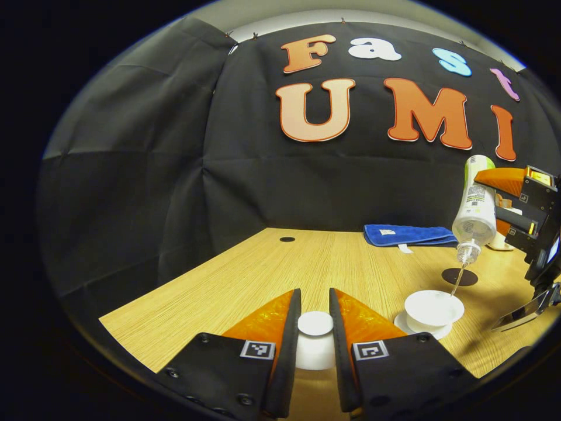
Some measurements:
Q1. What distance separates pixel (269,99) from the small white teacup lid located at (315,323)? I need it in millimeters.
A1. 860

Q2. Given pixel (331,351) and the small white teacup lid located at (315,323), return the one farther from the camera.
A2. small white teacup lid located at (315,323)

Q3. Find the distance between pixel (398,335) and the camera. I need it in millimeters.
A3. 61

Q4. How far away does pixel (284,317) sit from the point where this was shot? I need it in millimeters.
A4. 98

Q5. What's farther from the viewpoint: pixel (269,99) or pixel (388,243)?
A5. pixel (269,99)

